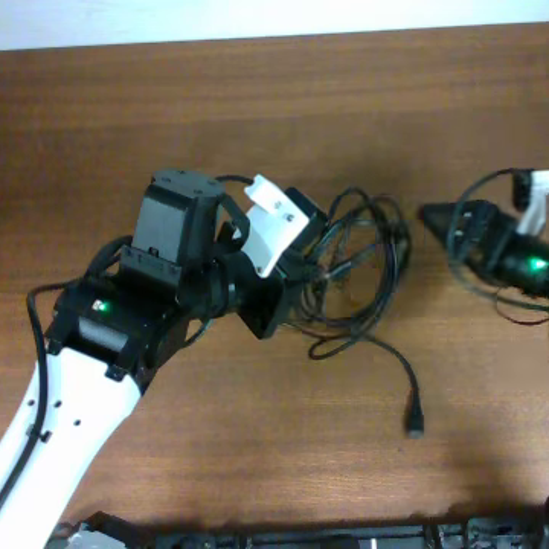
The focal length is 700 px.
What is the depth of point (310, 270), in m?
0.68
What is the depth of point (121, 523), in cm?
71.4
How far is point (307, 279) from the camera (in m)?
0.69
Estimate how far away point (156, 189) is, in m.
0.51
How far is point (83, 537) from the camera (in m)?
0.66
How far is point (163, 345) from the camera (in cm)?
49.5
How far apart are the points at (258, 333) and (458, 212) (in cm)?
26.3
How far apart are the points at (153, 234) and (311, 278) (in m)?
0.22
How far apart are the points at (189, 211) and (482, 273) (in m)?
0.39
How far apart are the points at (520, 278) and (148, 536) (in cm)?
46.7
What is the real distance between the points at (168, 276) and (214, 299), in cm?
6.6
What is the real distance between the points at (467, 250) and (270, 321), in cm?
23.4
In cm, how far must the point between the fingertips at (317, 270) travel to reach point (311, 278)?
1.2
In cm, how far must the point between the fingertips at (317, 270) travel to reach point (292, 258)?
7.2
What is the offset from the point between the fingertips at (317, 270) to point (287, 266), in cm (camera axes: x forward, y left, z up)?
-8.4, 2.9, 0.4
